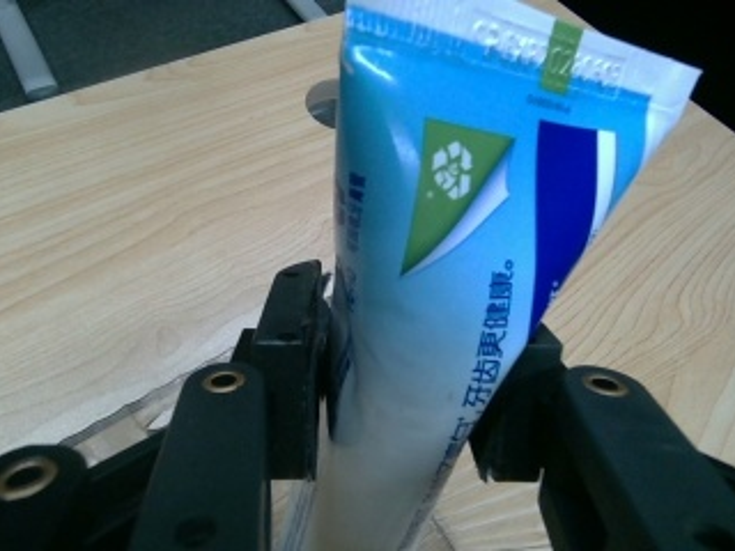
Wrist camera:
1. what is the distance from camera to point x=72, y=51 minus the distance to point x=81, y=99
A rough figure will do.
~89 centimetres
2. What's the range from the camera to point x=662, y=324? A rough figure will do.
~28 centimetres
3. What is the direct line distance between point x=72, y=51 and point x=662, y=324? A rough figure will do.
~139 centimetres
